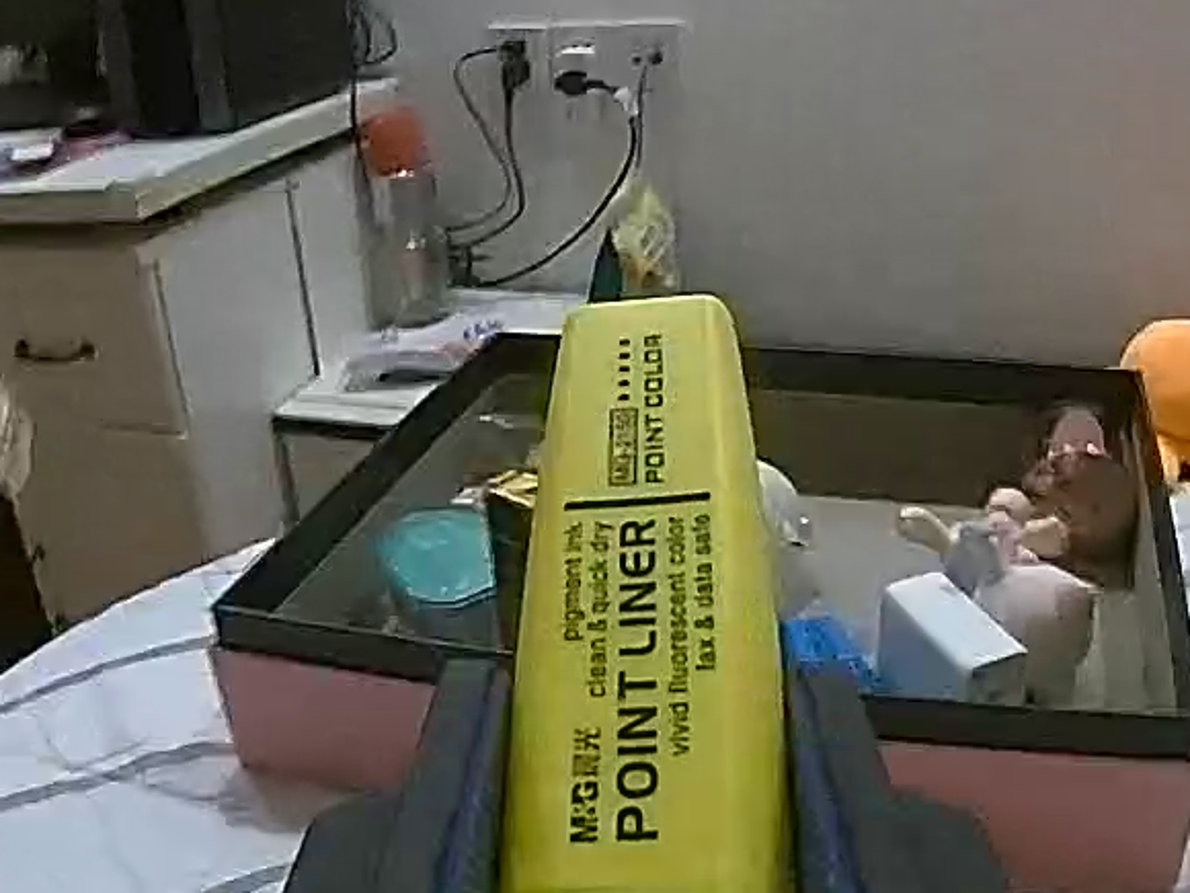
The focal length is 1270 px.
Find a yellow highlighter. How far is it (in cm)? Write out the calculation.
Pixel: (643, 818)
Opposite edges: (509, 775), (782, 775)
Apparent size = 782 - 509 = 273 px
Actual size ~ 2.3 cm
Depth = focal length * actual size / apparent size = 1270 * 2.3 / 273 = 10.7 cm
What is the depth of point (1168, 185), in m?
1.34
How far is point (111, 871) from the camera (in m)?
0.32
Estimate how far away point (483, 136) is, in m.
1.56
